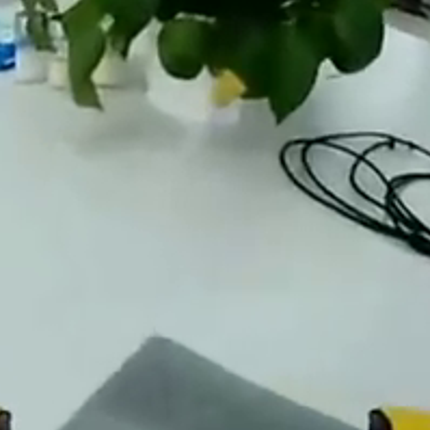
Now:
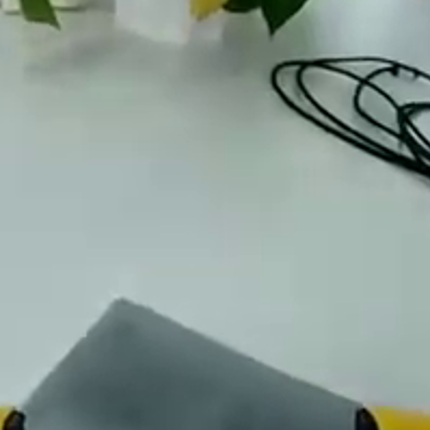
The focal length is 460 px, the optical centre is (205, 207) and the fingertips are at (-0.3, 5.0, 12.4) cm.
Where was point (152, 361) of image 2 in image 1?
[183, 388]
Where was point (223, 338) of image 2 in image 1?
[240, 372]
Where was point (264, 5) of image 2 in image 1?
[272, 99]
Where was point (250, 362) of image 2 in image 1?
[265, 391]
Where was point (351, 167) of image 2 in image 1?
[341, 235]
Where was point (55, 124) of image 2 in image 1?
[100, 194]
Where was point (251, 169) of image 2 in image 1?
[258, 237]
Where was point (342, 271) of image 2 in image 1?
[324, 318]
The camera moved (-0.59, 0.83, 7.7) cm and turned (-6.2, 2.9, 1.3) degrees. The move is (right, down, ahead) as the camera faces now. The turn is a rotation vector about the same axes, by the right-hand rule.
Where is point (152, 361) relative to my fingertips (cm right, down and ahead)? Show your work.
Match in image 1: (183, 388)
Lens distortion: too large to triangulate
Depth ≈ 18.2 cm
Right of the camera ≈ -2.2 cm
Down from the camera ≈ 6.4 cm
Offset = (right, down, depth) - fingertips = (-2.2, 6.4, 18.2) - (-0.3, 5.0, 12.4) = (-1.9, 1.4, 5.8) cm
Is that point where the fingertips would close? no
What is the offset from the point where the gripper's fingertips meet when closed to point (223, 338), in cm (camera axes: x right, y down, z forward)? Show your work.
Match in image 1: (240, 372)
Lens distortion: too large to triangulate
Depth ≈ 19.7 cm
Right of the camera ≈ 0.8 cm
Down from the camera ≈ 5.8 cm
Offset = (right, down, depth) - fingertips = (0.8, 5.8, 19.7) - (-0.3, 5.0, 12.4) = (1.1, 0.8, 7.3) cm
Is that point where the fingertips would close? no
